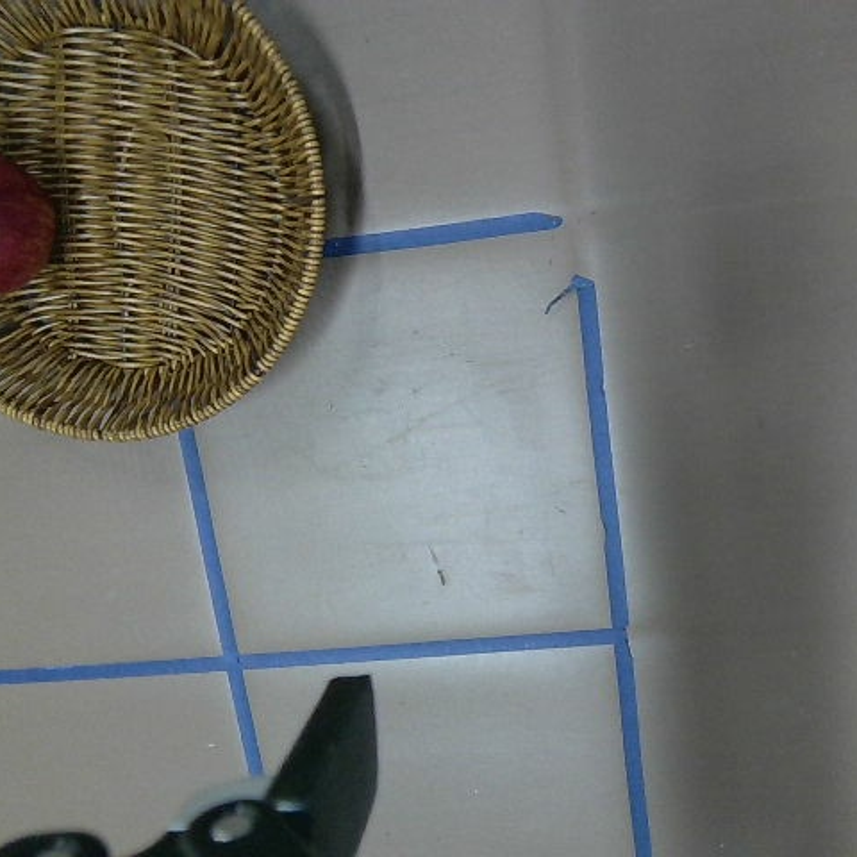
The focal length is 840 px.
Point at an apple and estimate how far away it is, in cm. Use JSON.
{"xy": [11, 224], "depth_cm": 40.5}
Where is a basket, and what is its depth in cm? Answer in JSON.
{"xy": [154, 115], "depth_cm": 43.4}
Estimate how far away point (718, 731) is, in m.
0.495
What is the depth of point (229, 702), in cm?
51.7
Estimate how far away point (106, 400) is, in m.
0.451
